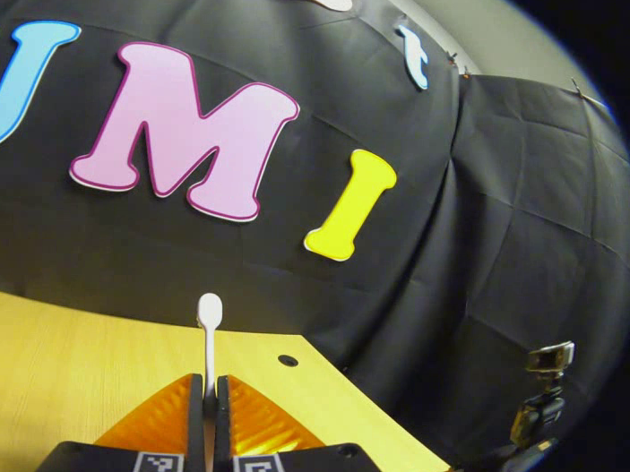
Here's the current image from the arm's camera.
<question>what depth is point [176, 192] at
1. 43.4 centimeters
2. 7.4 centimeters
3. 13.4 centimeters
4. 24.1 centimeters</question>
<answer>1. 43.4 centimeters</answer>
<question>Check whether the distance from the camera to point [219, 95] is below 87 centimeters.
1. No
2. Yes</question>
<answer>2. Yes</answer>
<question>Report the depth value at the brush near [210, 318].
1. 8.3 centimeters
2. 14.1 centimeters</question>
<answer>2. 14.1 centimeters</answer>
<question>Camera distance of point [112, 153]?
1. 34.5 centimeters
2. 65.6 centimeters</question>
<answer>1. 34.5 centimeters</answer>
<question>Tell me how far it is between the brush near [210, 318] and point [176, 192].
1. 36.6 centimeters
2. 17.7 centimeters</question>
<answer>1. 36.6 centimeters</answer>
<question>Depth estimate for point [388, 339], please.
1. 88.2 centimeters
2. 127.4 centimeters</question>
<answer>1. 88.2 centimeters</answer>
